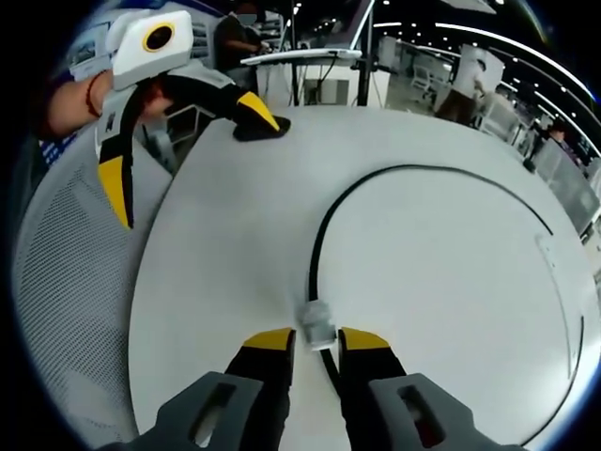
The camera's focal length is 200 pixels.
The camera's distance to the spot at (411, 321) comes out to 12.8 centimeters.
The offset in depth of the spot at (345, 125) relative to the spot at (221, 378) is 27.9 centimeters.
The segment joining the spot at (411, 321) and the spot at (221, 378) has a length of 13.5 centimeters.
